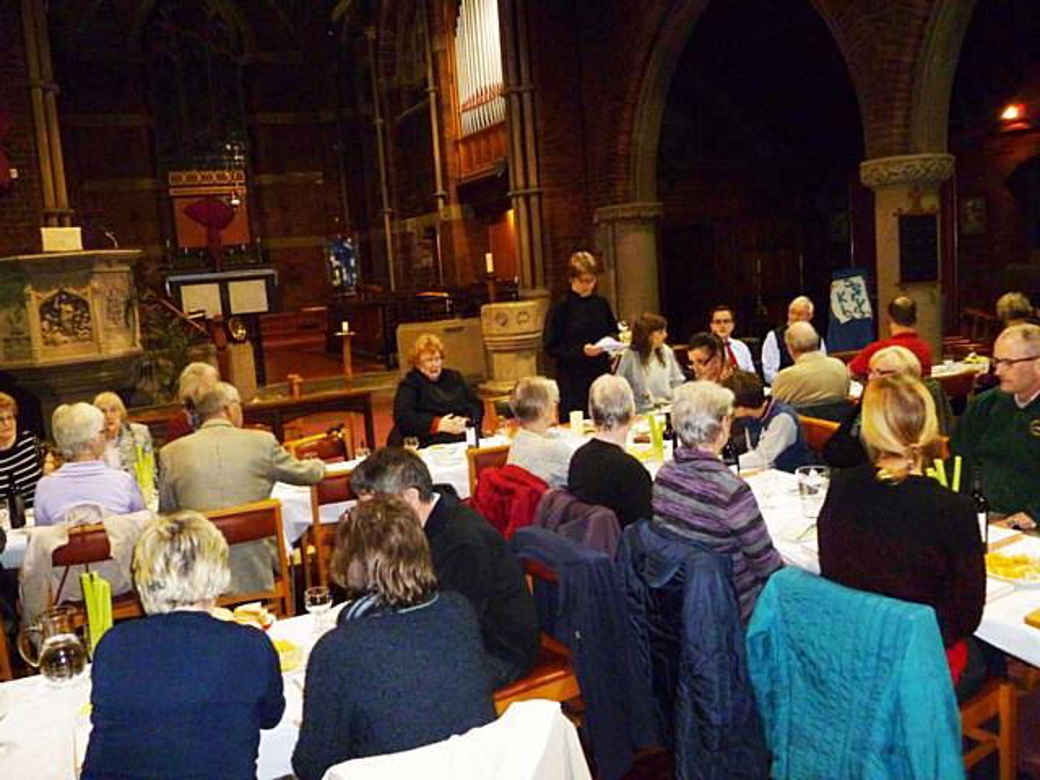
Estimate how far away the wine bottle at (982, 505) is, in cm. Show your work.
Edge pixels: (976, 472), (988, 539)
Actual span ≈ 21.9 cm
Span in pixels = √((988 - 976)² + (539 - 472)²) = 68 px
Focal length ≈ 980 px
Depth = focal length × actual span / span in pixels = 980 × 21.9 / 68 = 315.6 cm
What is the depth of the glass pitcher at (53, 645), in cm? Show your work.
Edge pixels: (44, 614), (73, 679)
Actual span ≈ 19.2 cm
Span in pixels = √((73 - 44)² + (679 - 614)²) = 71 px
Depth = focal length × actual span / span in pixels = 980 × 19.2 / 71 = 265.0 cm
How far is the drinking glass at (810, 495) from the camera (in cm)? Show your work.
Edge pixels: (808, 466), (814, 518)
Actual span ≈ 19.9 cm
Span in pixels = √((814 - 808)² + (518 - 466)²) = 52 px
Depth = focal length × actual span / span in pixels = 980 × 19.9 / 52 = 375.0 cm
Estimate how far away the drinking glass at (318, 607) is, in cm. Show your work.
Edge pixels: (316, 585), (318, 635)
Actual span ≈ 14.9 cm
Span in pixels = √((318 - 316)² + (635 - 585)²) = 50 px
Depth = focal length × actual span / span in pixels = 980 × 14.9 / 50 = 292.0 cm
